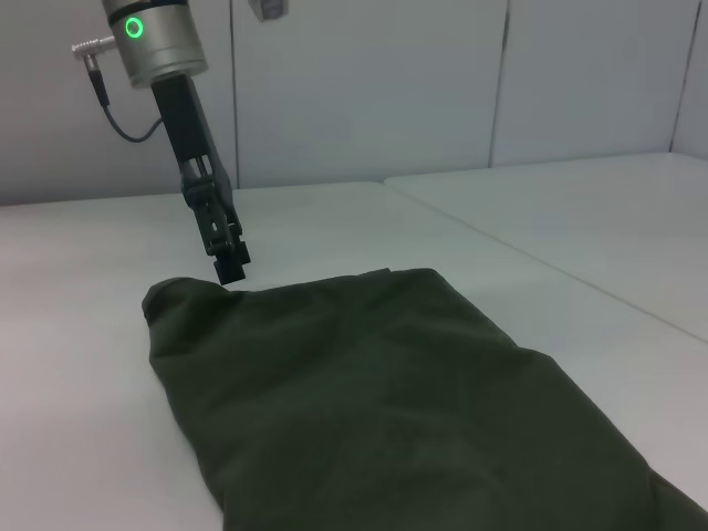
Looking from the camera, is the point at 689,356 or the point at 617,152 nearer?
the point at 689,356

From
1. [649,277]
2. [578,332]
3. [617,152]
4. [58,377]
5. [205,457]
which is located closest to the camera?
[205,457]

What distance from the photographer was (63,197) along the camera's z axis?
78.4 cm

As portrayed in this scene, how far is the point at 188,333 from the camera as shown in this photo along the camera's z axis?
45.8 cm

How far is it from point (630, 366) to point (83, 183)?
2.049ft

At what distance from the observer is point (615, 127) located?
43.19 inches

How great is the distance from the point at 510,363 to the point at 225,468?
0.666ft

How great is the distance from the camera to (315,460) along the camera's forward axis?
35.5 cm

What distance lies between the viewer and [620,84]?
1.064 meters

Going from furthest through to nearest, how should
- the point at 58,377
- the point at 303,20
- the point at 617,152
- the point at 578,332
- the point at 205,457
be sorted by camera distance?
the point at 617,152
the point at 303,20
the point at 578,332
the point at 58,377
the point at 205,457

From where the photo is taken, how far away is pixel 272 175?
87.8 cm

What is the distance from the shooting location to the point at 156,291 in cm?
49.1

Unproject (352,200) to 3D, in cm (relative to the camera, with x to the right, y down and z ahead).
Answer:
(-1.0, -8.3, 83.3)

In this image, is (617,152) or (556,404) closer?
(556,404)

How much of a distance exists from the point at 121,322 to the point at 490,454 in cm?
28.6

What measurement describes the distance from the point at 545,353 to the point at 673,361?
0.088 m

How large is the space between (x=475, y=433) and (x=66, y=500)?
0.214m

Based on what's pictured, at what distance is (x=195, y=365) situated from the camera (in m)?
0.428

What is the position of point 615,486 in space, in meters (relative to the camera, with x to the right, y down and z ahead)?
(0.126, 0.108, 0.335)

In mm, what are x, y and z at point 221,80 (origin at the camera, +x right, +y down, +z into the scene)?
(-166, -224, 804)

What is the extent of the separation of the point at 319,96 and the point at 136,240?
0.324 meters

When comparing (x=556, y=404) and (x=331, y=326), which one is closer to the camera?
(x=556, y=404)

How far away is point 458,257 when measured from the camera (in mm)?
659
